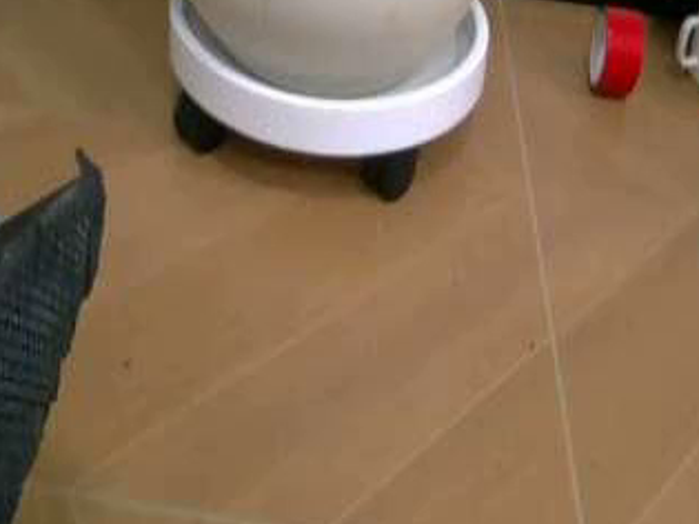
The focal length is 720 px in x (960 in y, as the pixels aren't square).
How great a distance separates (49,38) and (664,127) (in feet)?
2.802

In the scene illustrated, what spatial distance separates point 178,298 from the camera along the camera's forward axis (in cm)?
69.9

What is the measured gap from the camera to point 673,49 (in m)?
1.118

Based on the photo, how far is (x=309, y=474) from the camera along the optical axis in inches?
23.29

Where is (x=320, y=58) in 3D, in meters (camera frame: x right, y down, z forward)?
(-0.029, -0.154, 0.715)

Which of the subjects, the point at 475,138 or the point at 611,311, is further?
the point at 475,138

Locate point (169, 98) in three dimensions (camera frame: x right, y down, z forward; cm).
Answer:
(-23.3, -15.9, 91.7)

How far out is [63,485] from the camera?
56.4cm

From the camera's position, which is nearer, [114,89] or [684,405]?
[684,405]

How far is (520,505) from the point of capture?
1.945 feet

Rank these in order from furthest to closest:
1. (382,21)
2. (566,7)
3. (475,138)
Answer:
(566,7) > (475,138) > (382,21)

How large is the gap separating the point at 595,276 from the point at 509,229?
99 millimetres

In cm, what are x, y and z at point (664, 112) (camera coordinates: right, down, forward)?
(43.9, -15.7, 99.8)

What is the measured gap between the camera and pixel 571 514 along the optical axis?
592 millimetres

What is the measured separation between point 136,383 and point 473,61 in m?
0.450

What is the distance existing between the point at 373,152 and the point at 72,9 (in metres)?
0.562

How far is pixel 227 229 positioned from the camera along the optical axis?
76.8 cm

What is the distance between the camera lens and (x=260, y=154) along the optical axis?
85.4cm

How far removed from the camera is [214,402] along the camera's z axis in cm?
62.6

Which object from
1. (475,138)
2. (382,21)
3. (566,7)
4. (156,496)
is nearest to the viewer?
(156,496)

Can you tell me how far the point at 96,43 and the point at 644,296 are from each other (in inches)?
29.50

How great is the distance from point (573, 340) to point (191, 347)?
1.199 ft
